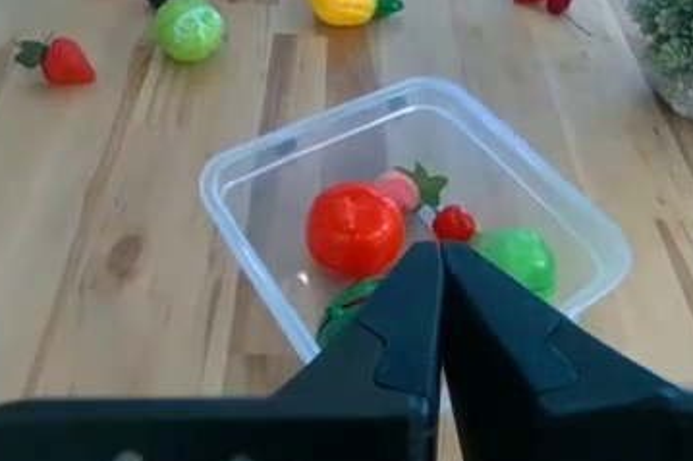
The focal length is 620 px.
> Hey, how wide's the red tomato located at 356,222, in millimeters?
53 millimeters.
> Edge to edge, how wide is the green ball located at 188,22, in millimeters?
49 millimeters.
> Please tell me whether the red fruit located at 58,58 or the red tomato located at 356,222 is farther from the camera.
The red fruit.
